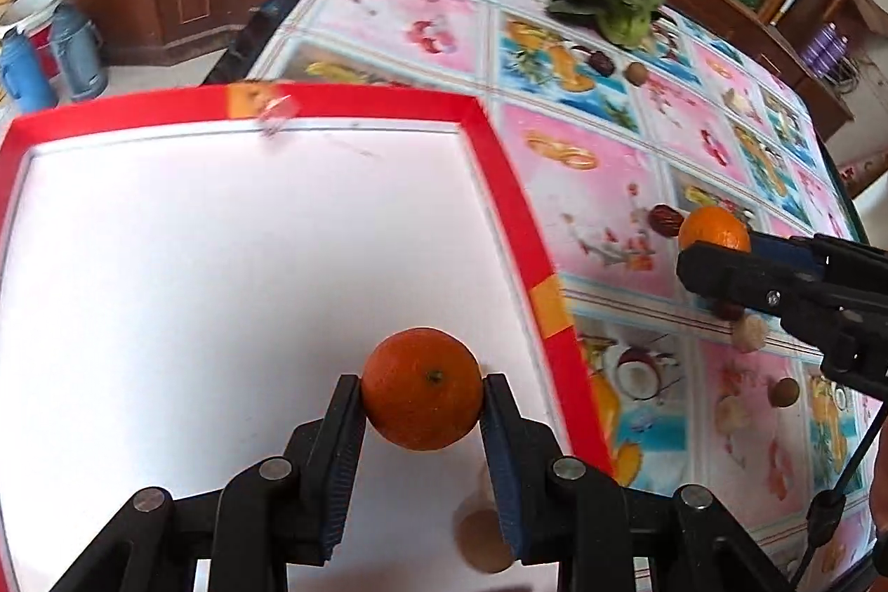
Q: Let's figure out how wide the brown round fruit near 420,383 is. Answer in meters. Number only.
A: 0.031
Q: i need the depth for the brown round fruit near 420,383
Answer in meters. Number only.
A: 0.103
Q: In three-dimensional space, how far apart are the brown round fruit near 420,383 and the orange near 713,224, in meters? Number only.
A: 0.119
